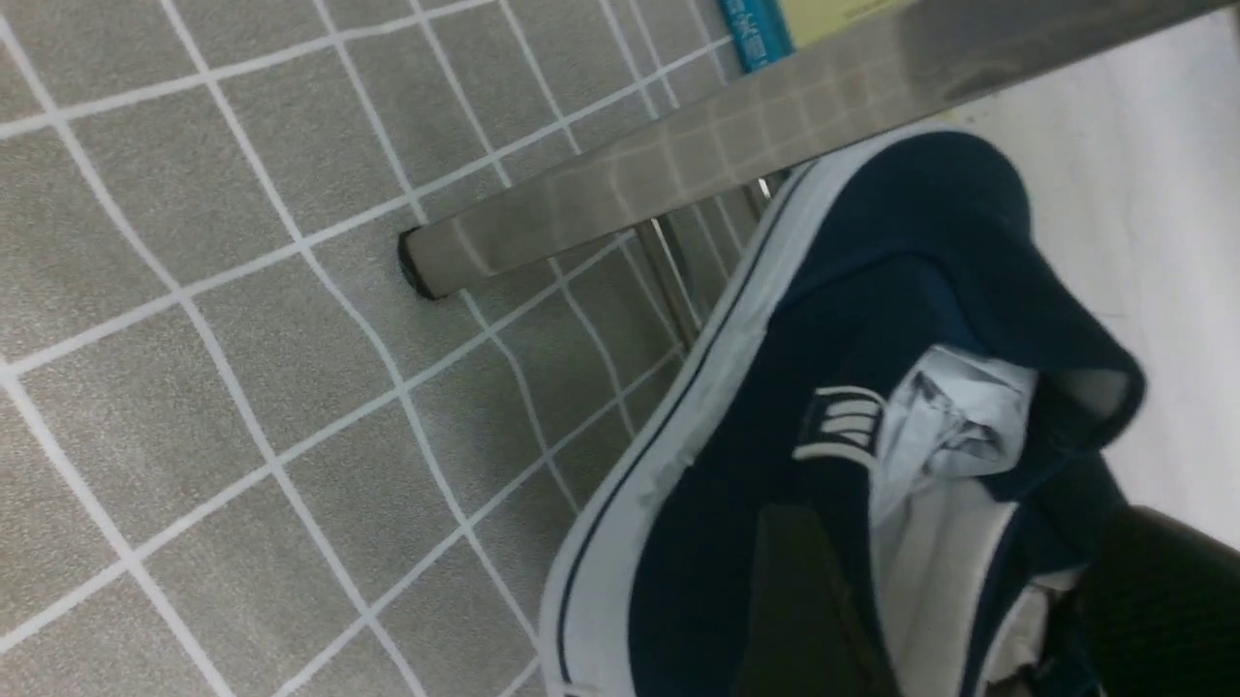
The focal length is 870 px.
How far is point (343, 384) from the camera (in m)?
0.238
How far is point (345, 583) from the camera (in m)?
0.230
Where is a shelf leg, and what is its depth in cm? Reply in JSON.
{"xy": [679, 183], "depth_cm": 18.9}
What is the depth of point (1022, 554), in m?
0.224
